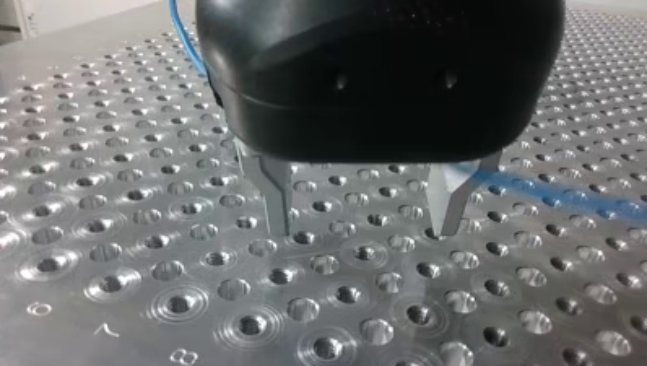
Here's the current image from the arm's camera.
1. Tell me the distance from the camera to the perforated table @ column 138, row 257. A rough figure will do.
14 centimetres
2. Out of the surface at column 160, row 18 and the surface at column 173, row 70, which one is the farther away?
the surface at column 160, row 18
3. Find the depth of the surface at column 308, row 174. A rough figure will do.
19 centimetres
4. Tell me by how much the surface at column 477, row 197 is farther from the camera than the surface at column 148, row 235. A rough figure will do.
4 centimetres
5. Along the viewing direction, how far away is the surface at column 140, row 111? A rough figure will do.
23 centimetres
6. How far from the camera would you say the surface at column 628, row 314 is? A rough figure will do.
14 centimetres
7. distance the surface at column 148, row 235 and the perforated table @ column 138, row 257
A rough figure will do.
1 centimetre
